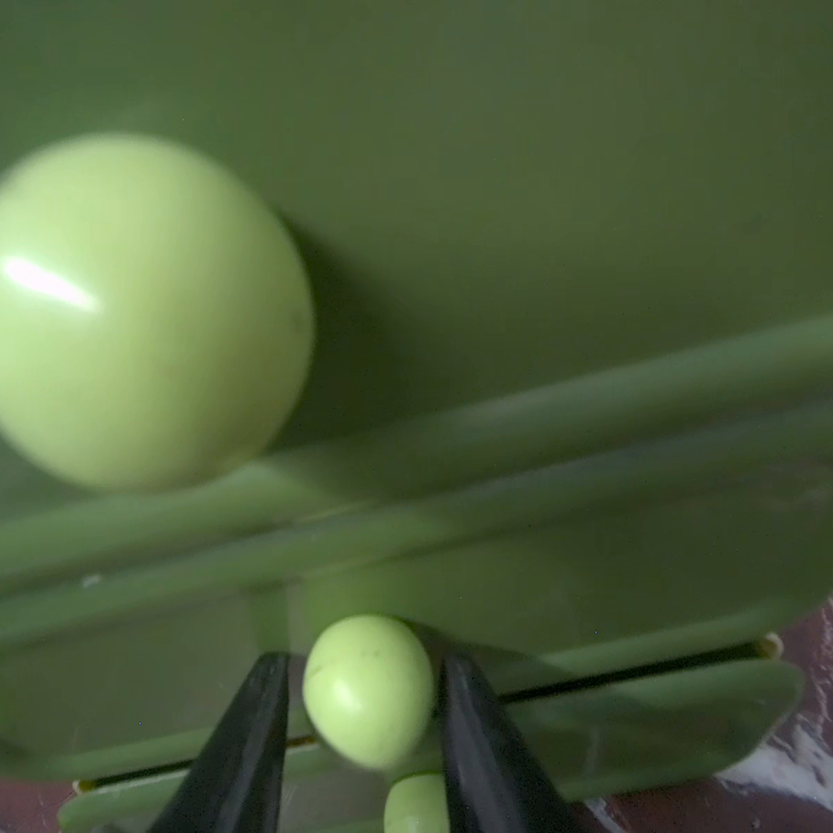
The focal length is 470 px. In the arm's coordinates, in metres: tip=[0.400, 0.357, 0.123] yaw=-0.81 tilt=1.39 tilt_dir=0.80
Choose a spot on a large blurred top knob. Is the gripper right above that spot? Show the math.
Large blurred top knob: at (131, 309)
Spot straight below the gripper: (363, 677)
Offset right in the picture ≈ -0.003 m
Offset up in the picture ≈ -0.011 m (measured in the arm's xy plane; from this camera angle, the point appears above the landing spot)
Picture right, in the arm's axes = (cos(yaw), sin(yaw)) = (cos(-0.81), sin(-0.81)) = (0.689, -0.724)
Picture up, in the arm's axes = (-sin(yaw), cos(yaw)) = (0.724, 0.689)
Move = offset right × picture right + offset up × picture up = -0.003 × (0.689, -0.724) + (-0.011) × (0.724, 0.689) = (-0.010, -0.005) m
Goal = tip + move = (0.400, 0.357) + (-0.010, -0.005) = (0.390, 0.352) m
Length of the move = √((-0.010)² + (-0.005)²) = 0.011 m
Lined up (within 0.02 m)? 0.011 < 0.02, so yes
